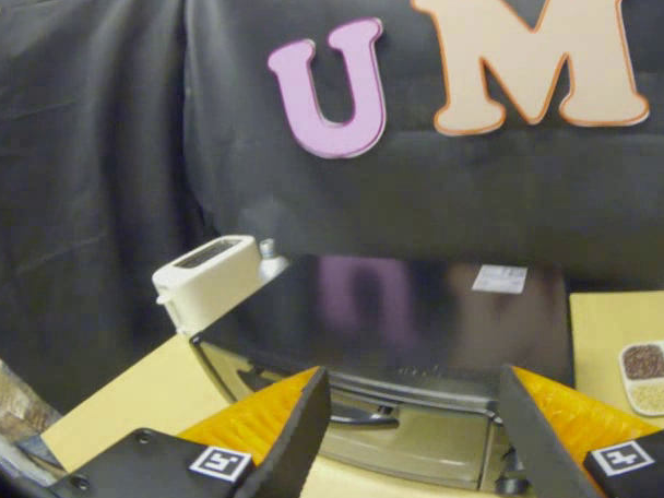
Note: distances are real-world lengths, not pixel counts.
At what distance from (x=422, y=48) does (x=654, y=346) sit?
0.658m

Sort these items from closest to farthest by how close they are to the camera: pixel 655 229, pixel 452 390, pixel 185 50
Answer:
1. pixel 452 390
2. pixel 655 229
3. pixel 185 50

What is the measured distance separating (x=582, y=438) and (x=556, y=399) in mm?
28

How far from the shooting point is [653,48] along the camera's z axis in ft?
0.941

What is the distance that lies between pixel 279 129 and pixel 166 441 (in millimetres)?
789

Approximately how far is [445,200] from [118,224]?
0.740 metres

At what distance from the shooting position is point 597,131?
0.415m

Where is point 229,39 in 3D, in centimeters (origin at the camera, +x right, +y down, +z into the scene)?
(-29.6, -58.0, 73.1)

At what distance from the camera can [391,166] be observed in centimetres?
66.1

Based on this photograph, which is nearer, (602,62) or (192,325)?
(602,62)

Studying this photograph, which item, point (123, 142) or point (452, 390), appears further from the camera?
point (123, 142)

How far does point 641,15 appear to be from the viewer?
268 millimetres

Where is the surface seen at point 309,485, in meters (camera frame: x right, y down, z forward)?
(-0.047, 0.298, 0.315)

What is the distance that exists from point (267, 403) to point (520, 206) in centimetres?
57.8

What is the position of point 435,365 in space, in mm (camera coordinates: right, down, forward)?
(66, 92, 225)

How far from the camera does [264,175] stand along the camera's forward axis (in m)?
0.855

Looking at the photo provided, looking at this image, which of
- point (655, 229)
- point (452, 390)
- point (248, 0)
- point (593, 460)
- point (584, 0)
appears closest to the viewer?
point (593, 460)

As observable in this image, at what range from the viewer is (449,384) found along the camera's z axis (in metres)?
0.204

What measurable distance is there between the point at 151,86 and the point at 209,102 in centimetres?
17.7

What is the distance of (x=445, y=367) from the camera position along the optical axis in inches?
8.68

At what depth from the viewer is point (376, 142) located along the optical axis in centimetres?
65.6

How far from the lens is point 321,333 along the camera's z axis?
0.293 m

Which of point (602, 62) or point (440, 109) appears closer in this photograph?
point (602, 62)
